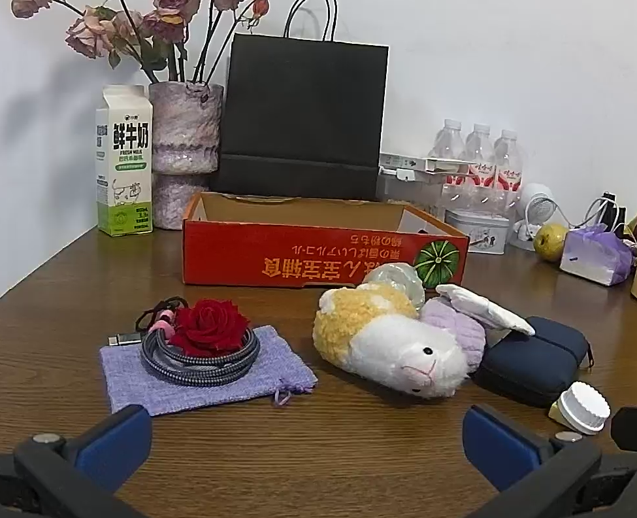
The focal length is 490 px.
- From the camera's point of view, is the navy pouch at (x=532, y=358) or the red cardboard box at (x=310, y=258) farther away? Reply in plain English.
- My answer is the red cardboard box.
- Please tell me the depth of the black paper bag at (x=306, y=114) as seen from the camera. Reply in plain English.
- I'd say 0.749 metres.
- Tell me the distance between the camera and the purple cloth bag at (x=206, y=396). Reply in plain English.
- Somewhere near 0.303 metres.
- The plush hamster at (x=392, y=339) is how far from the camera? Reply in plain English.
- Roughly 0.319 metres from the viewpoint.
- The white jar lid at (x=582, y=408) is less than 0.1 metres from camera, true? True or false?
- false
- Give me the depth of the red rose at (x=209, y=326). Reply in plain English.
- About 0.344 metres.
